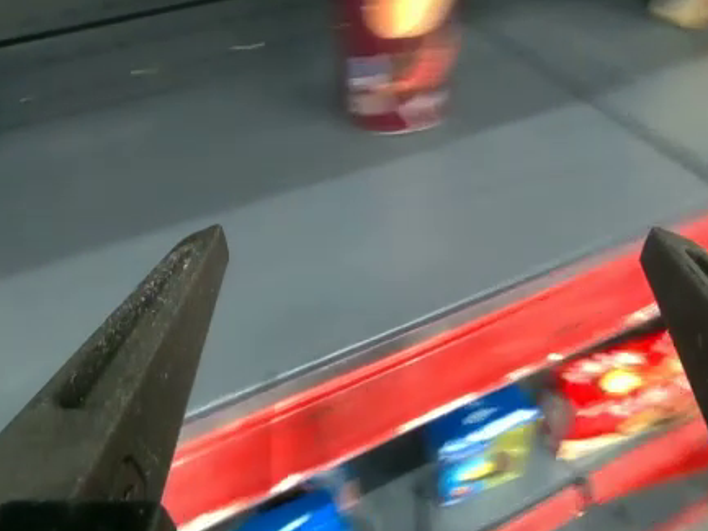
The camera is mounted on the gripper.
Q: Can you tell how far the spot at <115, 182> is from the camera (m)?
A: 0.33 metres
Q: 0.2 metres: is the spot at <625, 113> farther than that from the camera?
A: yes
Q: How far away does the spot at <674, 183> sit from the point where this was shot (m)?
A: 0.29 metres
Q: Give me the depth of the spot at <440, 526>. (in m)
A: 0.52 metres
